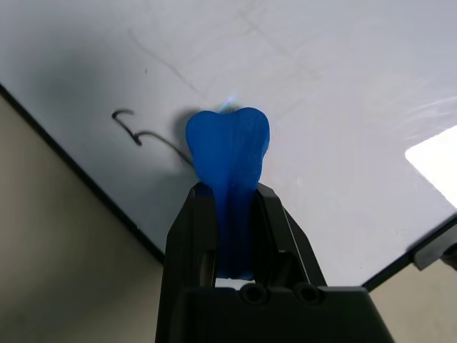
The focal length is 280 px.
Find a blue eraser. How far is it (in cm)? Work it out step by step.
Position in the image: (227, 144)
Edge pixels: (227, 113), (227, 277)
Span in the image = 277 − 113 = 164 px
Physical span ≈ 6.9 cm
Distance from the camera = focal length × physical span / span in the image = 280 × 6.9 / 164 = 11.8 cm
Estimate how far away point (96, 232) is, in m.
0.160
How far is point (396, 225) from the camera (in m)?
0.151
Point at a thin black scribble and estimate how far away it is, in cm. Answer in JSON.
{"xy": [136, 136], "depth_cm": 15.3}
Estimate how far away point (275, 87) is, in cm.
14.7
